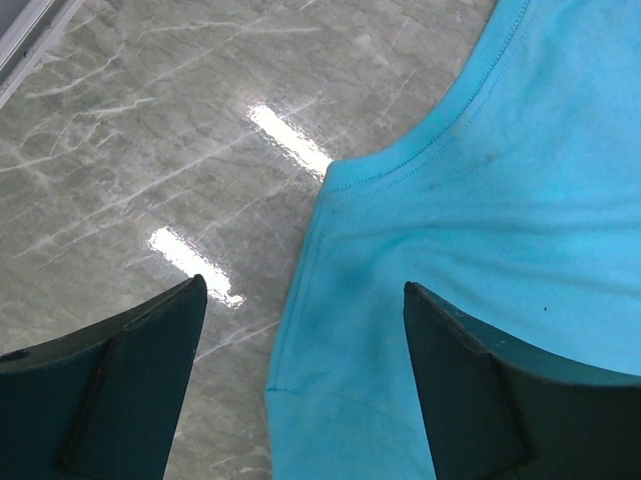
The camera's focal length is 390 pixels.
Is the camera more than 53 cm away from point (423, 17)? No
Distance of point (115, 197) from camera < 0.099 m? No
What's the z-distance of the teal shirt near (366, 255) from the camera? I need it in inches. 9.3 in
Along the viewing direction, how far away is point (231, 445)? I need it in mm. 246 mm
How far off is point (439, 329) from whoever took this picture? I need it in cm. 10.6 cm
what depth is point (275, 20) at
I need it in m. 0.221 m
